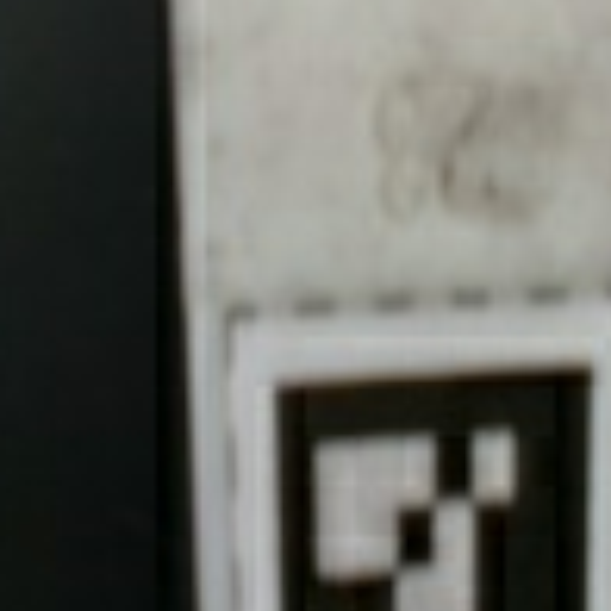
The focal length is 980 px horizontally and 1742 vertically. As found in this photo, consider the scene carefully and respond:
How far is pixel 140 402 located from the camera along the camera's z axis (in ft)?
0.311

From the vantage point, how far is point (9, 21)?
0.087 m

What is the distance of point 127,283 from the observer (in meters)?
0.093

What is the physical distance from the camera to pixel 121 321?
9.3 centimetres

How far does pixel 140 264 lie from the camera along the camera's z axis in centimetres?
9.2

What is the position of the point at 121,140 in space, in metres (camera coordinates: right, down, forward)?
(-0.017, -0.008, 0.090)

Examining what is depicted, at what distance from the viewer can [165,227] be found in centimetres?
9.2

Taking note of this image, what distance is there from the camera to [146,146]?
9.0cm

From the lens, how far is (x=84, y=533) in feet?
0.318

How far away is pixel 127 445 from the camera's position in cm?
9.6
